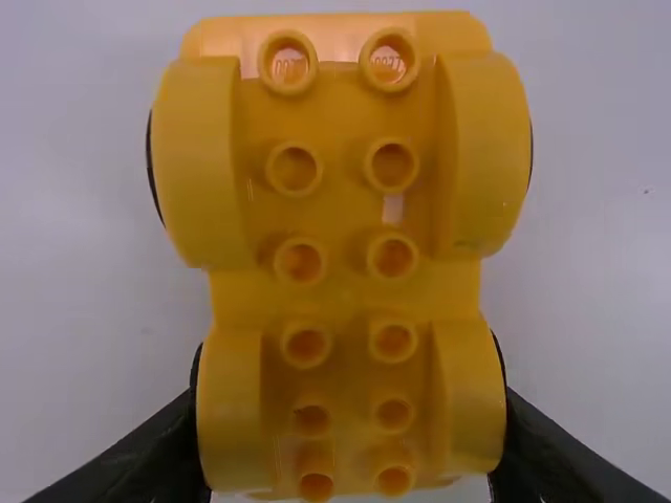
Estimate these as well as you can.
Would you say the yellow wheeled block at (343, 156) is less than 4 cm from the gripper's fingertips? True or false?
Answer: false
